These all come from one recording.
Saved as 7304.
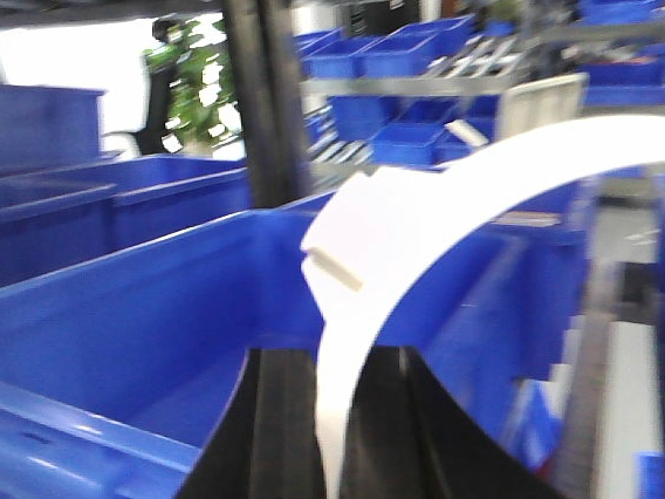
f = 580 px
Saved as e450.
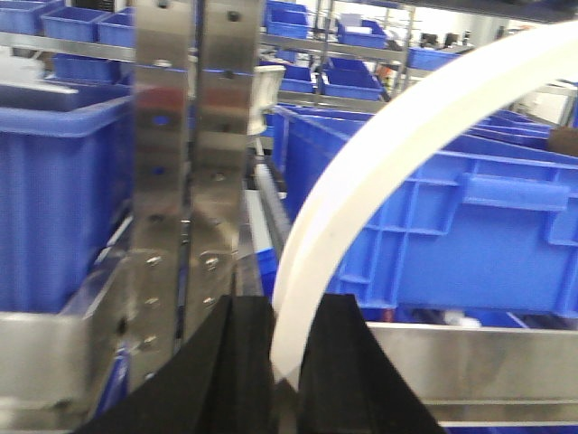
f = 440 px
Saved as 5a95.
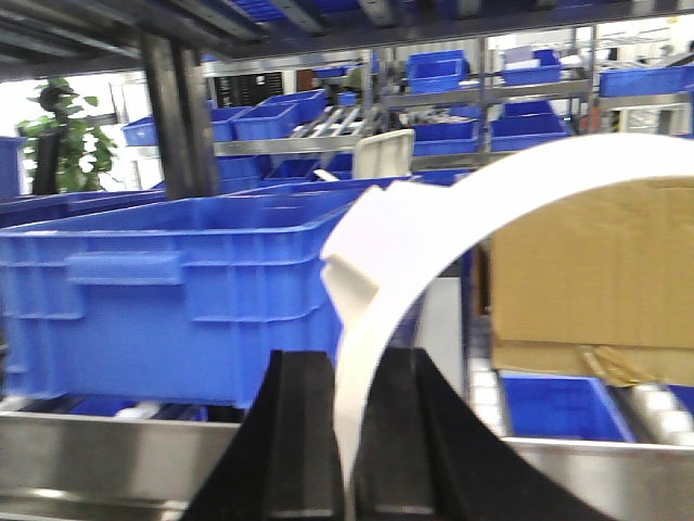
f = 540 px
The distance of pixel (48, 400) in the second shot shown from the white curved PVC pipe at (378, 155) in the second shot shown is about 376 millimeters.
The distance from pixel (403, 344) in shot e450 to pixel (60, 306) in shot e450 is 297 millimeters.
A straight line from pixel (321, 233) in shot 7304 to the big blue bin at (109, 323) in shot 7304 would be 415 millimeters long.
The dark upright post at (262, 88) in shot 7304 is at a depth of 844 millimeters.
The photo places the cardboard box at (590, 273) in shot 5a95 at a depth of 505 millimeters.
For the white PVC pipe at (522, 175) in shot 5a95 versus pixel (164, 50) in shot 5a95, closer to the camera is the white PVC pipe at (522, 175) in shot 5a95.
